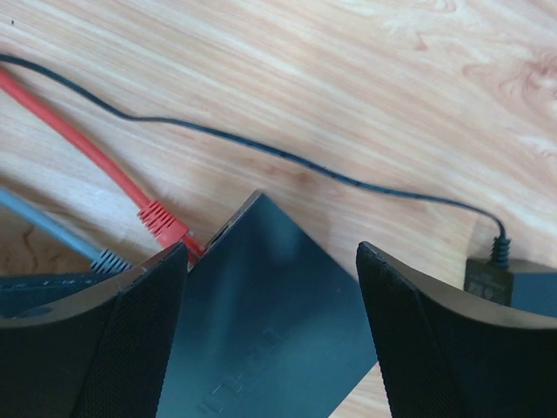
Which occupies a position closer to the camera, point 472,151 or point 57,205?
point 57,205

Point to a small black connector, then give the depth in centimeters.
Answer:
(487, 273), 18.0 centimeters

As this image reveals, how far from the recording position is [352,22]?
6.74 inches

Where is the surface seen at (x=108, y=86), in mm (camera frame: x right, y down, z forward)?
(-77, -56, 155)

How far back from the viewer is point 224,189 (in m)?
0.17

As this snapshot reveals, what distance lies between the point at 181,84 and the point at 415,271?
131mm

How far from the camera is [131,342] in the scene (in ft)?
0.30

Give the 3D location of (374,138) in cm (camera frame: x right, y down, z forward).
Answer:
(5.3, -3.7, 18.0)

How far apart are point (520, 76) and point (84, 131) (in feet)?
0.77

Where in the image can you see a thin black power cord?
[304,162]

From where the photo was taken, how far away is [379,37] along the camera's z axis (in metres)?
0.17

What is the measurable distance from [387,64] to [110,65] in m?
0.14

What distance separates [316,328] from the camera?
163 mm

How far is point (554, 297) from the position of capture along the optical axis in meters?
0.17

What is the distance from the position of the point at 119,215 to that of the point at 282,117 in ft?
0.31

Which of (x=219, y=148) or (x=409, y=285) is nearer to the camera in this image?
(x=409, y=285)

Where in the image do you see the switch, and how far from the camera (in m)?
(270, 331), 0.160 m

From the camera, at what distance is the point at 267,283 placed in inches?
6.18

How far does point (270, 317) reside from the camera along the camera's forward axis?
159mm

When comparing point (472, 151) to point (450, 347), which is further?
point (472, 151)

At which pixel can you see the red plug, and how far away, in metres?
(165, 221), 0.156 metres
